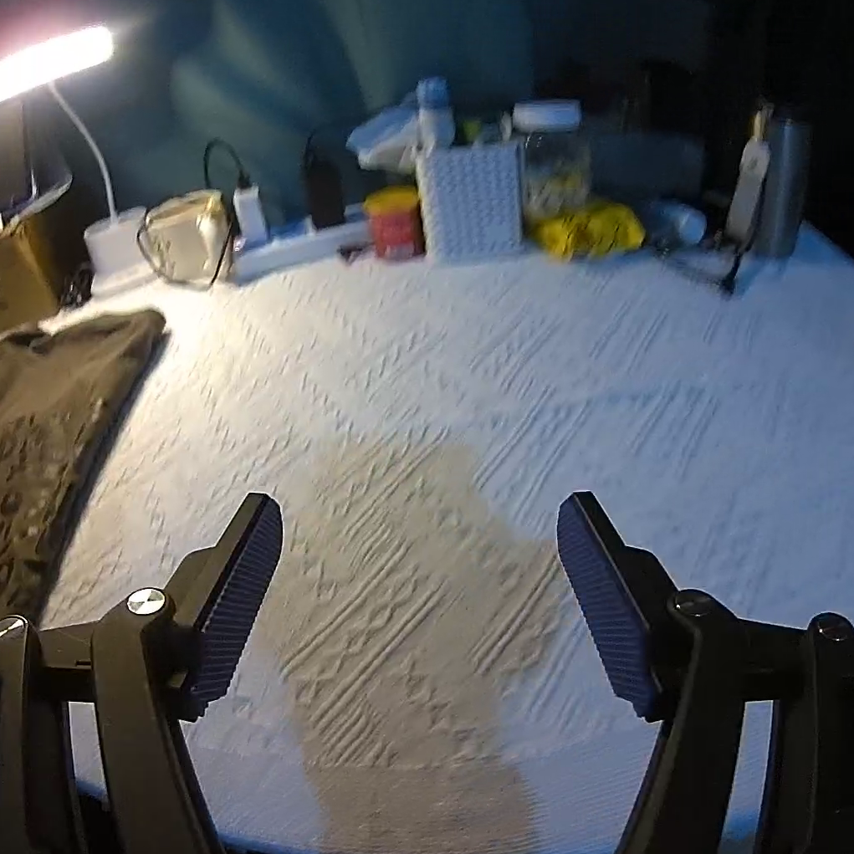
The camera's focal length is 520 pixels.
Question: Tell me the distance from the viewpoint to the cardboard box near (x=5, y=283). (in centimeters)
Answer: The cardboard box near (x=5, y=283) sits about 47.7 centimeters away.

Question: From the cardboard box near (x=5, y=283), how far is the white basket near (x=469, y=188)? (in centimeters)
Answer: It comes to 55.6 centimeters.

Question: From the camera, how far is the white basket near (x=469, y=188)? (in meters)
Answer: 0.463 meters from the camera.

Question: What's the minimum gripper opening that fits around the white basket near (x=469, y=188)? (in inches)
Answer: Probably around 3.8 inches.

